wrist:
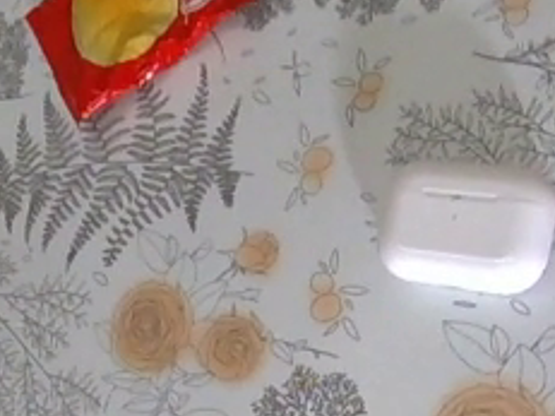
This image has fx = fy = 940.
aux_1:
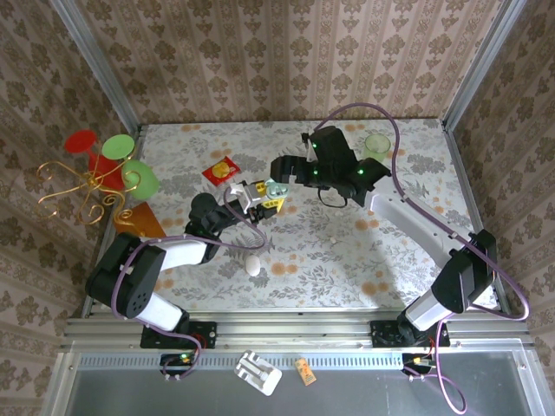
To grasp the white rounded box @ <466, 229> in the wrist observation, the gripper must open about 5.7 cm.
